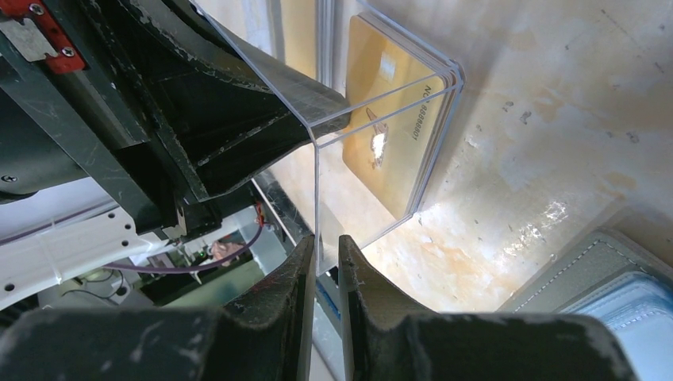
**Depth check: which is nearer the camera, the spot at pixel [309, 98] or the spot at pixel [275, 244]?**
spot at pixel [309, 98]

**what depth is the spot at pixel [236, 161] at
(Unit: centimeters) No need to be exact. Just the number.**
16

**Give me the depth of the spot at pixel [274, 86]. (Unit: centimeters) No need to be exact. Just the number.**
13

